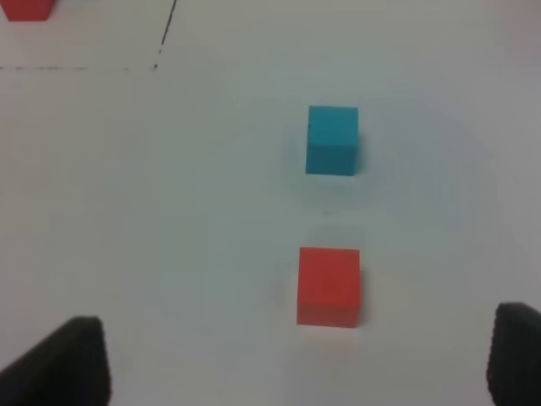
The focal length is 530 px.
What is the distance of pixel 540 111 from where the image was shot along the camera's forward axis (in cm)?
47.9

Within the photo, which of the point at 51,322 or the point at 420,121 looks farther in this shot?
the point at 420,121

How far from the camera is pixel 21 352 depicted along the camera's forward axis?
35.6 centimetres

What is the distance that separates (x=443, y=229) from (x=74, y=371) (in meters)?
0.349

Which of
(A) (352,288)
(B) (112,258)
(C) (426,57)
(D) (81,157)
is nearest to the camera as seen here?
(A) (352,288)

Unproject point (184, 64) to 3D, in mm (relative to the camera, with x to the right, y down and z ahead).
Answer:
(-83, -134, 521)

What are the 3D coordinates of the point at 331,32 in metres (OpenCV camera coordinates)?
(0.063, -0.175, 0.547)

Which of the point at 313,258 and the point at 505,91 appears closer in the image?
the point at 313,258

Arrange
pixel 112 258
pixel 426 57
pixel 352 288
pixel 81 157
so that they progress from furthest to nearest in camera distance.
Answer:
1. pixel 426 57
2. pixel 81 157
3. pixel 112 258
4. pixel 352 288

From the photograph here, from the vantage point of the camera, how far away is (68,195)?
0.429 meters

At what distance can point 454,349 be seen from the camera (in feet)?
1.160

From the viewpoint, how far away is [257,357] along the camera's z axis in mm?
352

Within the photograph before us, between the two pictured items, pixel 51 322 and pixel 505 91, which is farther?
pixel 505 91

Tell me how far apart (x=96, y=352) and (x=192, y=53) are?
1.490ft

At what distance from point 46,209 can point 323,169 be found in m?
0.221

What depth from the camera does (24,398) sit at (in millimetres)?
86

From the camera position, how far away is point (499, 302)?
1.222ft

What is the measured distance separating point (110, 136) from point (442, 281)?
29.7cm

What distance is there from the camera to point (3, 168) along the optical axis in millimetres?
446

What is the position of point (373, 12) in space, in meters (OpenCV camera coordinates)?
(0.109, -0.201, 0.566)

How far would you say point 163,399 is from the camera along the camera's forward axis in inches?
13.28

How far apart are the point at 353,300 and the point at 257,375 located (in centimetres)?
7.9

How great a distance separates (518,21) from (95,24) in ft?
1.433
